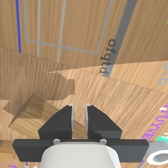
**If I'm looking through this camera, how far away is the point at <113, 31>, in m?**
0.137 m

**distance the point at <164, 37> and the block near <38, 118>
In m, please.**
0.179 m

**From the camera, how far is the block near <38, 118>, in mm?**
151 mm

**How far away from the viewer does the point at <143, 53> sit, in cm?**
15.2 cm

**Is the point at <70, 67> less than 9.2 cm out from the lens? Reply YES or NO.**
NO

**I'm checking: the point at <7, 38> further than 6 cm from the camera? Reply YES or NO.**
YES

